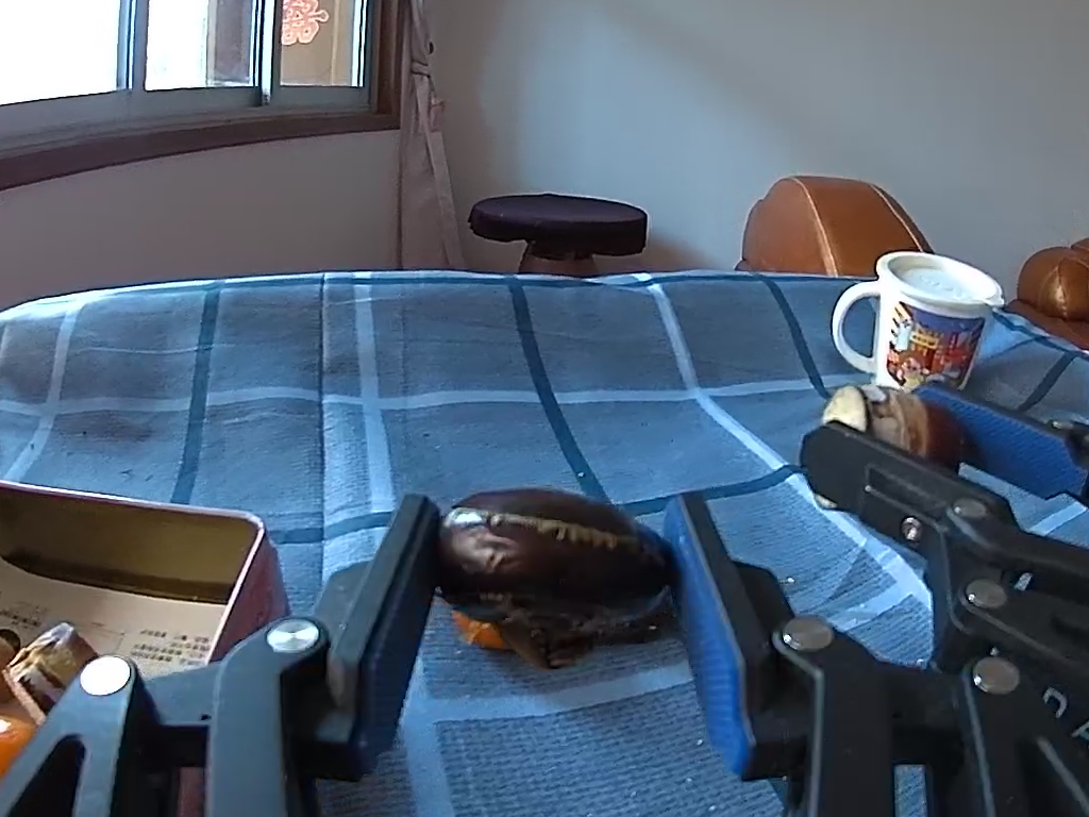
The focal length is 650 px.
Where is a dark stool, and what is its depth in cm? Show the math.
Pixel: (566, 230)
Edges: (471, 229), (645, 240)
Size in pixels = sqrt((645 - 471)^2 + (240 - 229)^2) = 174 px
True size: about 57.1 cm
Depth = focal length * true size / size in pixels = 650 * 57.1 / 174 = 213.3 cm
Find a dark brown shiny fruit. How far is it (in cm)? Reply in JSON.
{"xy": [559, 571], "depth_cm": 9.8}
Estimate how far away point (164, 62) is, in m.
1.26
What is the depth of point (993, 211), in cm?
213.7
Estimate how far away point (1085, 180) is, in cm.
197.4
